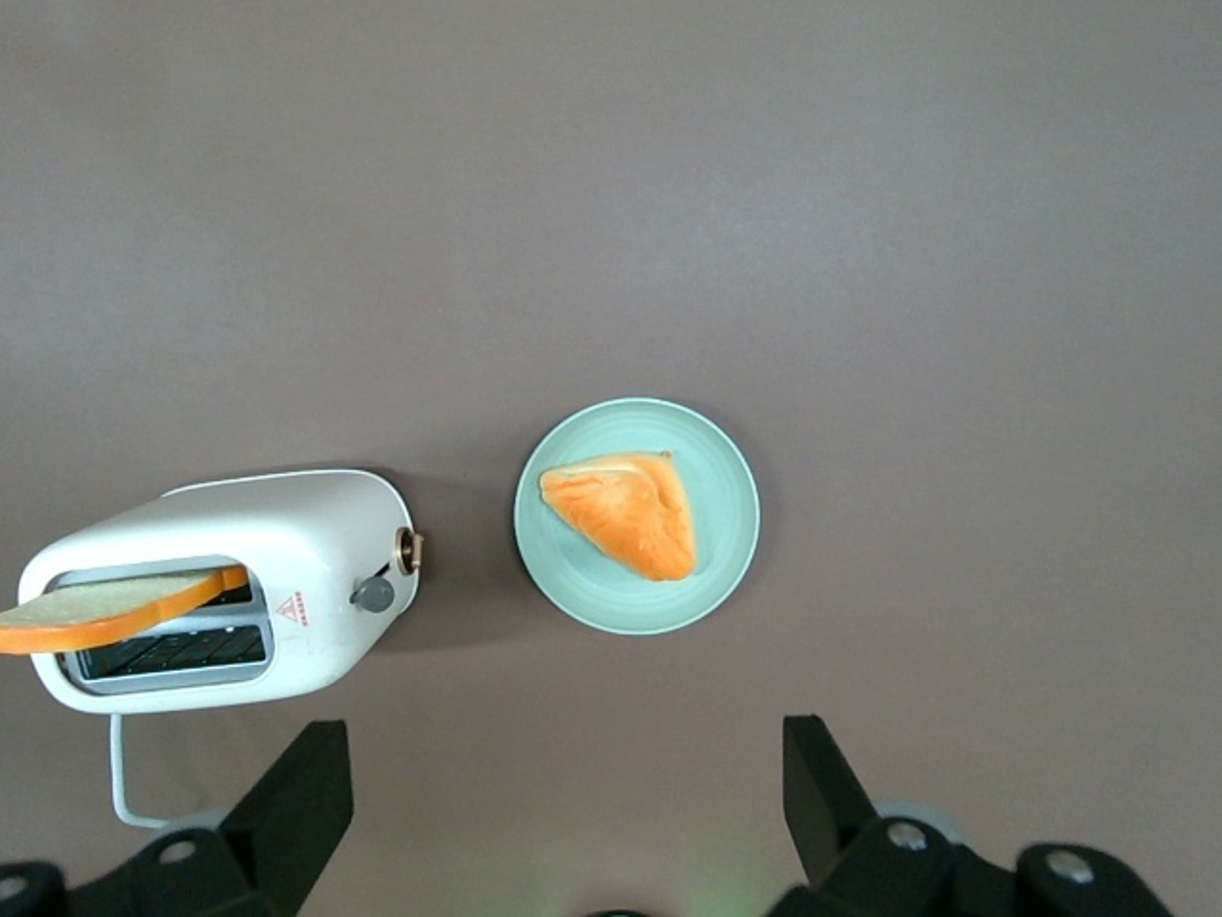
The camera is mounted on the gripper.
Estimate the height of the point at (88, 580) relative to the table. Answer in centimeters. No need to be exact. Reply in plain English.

Measured up from the table, the point at (88, 580) is at 16 cm.

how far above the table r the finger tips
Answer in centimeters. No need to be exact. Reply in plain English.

To bring its tips level with the table, the hand must descend 46 cm.

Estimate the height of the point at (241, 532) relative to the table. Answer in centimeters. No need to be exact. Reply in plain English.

Measured up from the table, the point at (241, 532) is at 16 cm.

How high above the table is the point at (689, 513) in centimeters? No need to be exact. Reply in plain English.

Measured up from the table, the point at (689, 513) is at 2 cm.

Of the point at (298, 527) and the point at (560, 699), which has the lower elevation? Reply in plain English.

The one that's lower is the point at (560, 699).

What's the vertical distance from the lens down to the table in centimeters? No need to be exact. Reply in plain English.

The lens's height over the table is 61 cm.

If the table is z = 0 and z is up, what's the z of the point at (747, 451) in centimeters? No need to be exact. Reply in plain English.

Relative to the table, the height of the point at (747, 451) is 0 cm.

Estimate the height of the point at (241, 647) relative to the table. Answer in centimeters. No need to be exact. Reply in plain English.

The point at (241, 647) is 14 cm above the table.

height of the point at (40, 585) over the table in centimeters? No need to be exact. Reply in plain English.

Relative to the table, the height of the point at (40, 585) is 16 cm.

